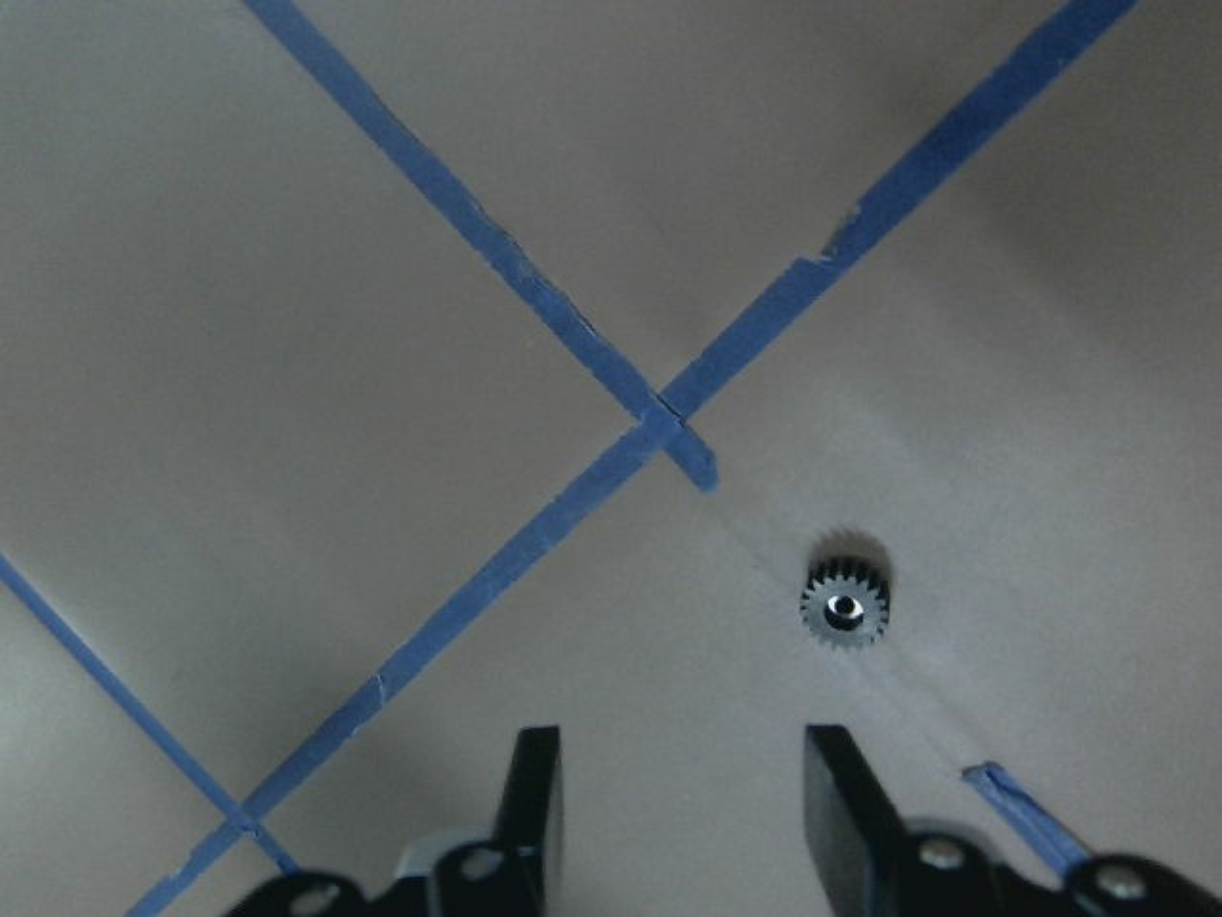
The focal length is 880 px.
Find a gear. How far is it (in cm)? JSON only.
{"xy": [846, 600], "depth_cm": 22.9}
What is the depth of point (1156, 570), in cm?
20.3
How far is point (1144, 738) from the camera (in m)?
0.216
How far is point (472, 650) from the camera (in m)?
0.276
